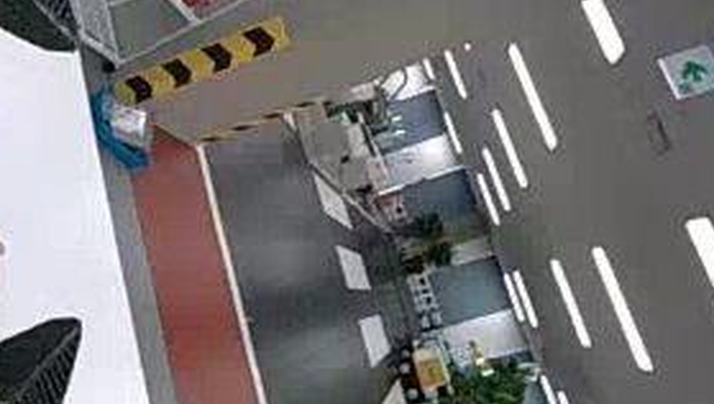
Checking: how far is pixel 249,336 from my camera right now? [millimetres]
3038 millimetres
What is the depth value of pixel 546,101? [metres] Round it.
6.17 metres
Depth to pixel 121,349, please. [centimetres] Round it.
45 centimetres
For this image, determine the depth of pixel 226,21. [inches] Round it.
88 inches
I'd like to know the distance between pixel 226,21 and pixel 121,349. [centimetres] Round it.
202 centimetres
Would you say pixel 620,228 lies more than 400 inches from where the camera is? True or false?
False
